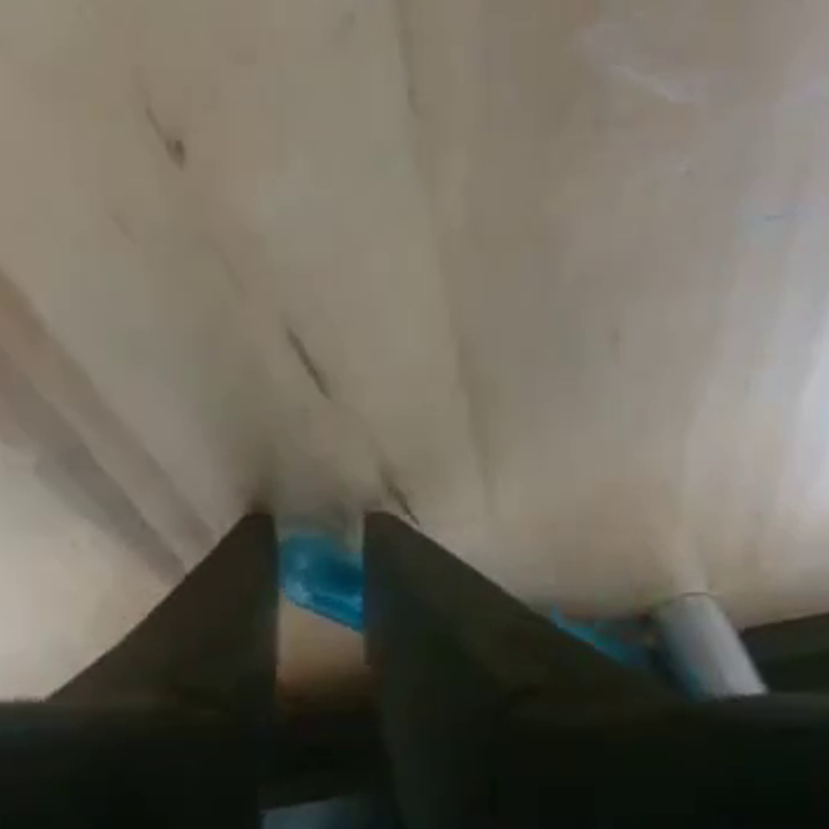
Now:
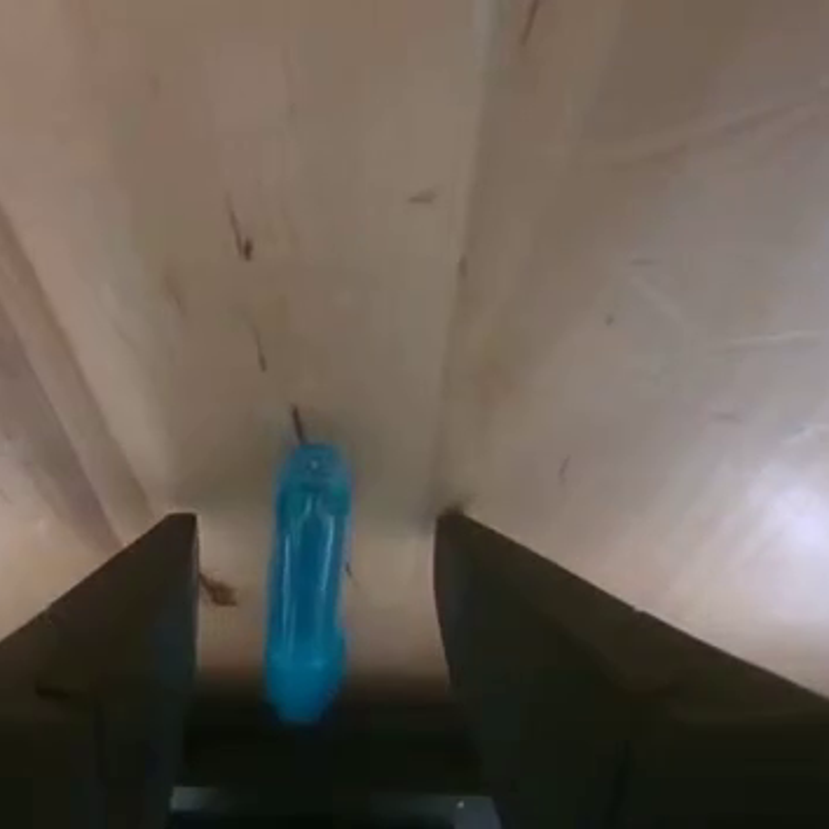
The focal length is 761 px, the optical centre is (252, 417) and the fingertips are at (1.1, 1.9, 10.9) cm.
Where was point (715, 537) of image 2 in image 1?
[815, 375]
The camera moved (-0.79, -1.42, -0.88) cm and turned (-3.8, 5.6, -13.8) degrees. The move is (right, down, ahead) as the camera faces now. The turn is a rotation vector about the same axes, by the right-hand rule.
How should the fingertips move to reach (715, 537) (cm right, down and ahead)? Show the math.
In image 1: (815, 375)
Lens distortion: small
Corrected for the turn = (815, 375) rotated by (3.8, -5.6, 13.8) degrees = (708, 448)
Shift in y = 448 - 537 = -89 px
Pixels from centre = 448 - 417 = 31 px
Depth = (focal length × move down - pixels from centre × move ahead) / shift = (761 × (-1.42) - 31 × (-0.88)) / (-89) = (-1080.62 - (-27.28)) / (-89) = -1053.34 / (-89) = 11.8 cm
Right of the camera = (x - centre x) × depth / focal length = (715 - 252) × 11.8 / 761 = 7.2 cm
Down from the camera = (y - centre y) × depth / focal length = (537 - 417) × 11.8 / 761 = 1.9 cm
From the fingertips = (right, down, depth) - fingertips = (7.2, 1.9, 11.8) - (1.1, 1.9, 10.9) = (6.1, 0.0, 0.9) cm
Between the fingers? no
